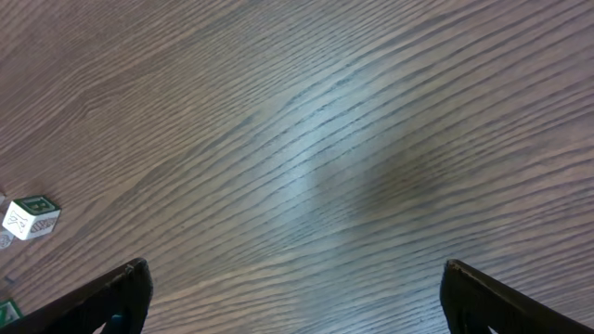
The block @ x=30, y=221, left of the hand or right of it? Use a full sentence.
To bring the tool in line with the block @ x=30, y=221, nudge it left.
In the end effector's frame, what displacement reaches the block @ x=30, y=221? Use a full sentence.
Using the gripper's own axes, the move from the fingertips to the block @ x=30, y=221 is 260 mm left, 99 mm down and 169 mm forward.
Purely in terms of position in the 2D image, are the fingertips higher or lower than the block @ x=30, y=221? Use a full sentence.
In the 2D image, the fingertips appear lower than the block @ x=30, y=221.
